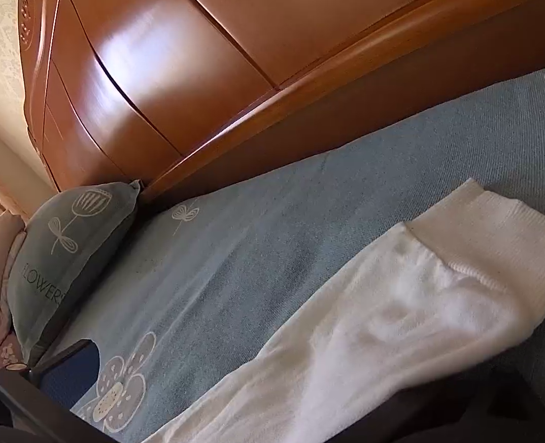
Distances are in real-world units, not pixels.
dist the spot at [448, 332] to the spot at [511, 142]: 13.2 centimeters
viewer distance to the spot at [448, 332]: 9.6 centimeters
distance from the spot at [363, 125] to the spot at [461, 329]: 25.6 centimeters
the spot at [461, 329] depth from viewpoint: 9.4 centimeters
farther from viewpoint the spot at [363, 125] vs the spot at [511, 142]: the spot at [363, 125]
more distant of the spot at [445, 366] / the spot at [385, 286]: the spot at [385, 286]
